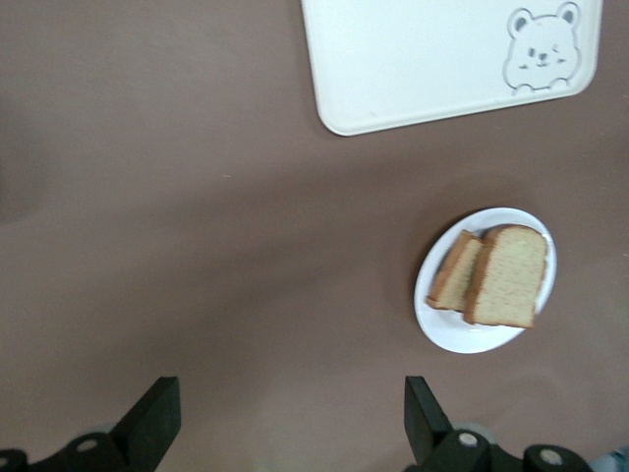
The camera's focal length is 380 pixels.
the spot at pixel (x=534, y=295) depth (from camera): 52.3 centimetres
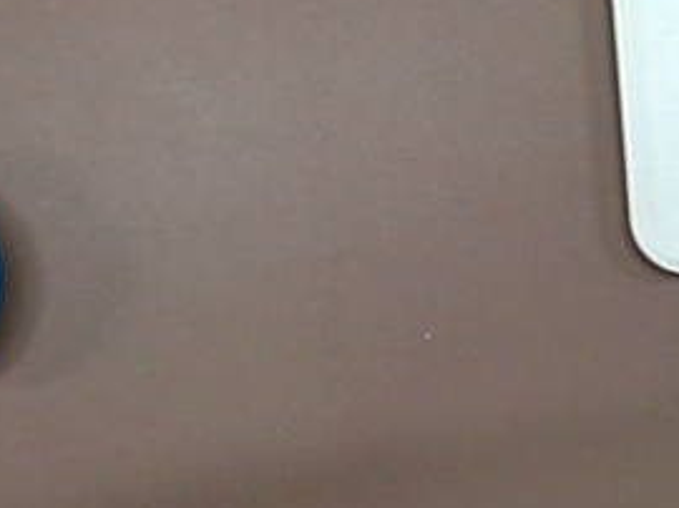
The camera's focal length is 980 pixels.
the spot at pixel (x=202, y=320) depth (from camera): 55.6 centimetres
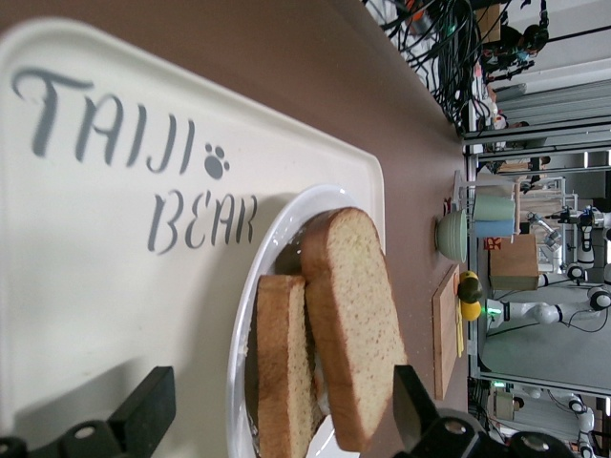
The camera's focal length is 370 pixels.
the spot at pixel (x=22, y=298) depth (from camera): 12.4 centimetres
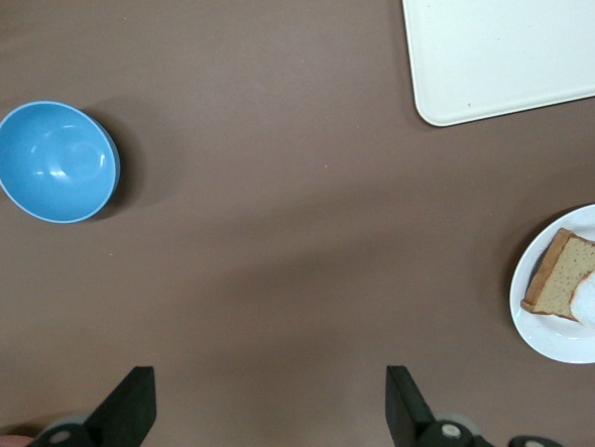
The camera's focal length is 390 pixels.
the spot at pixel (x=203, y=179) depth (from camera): 48.7 centimetres
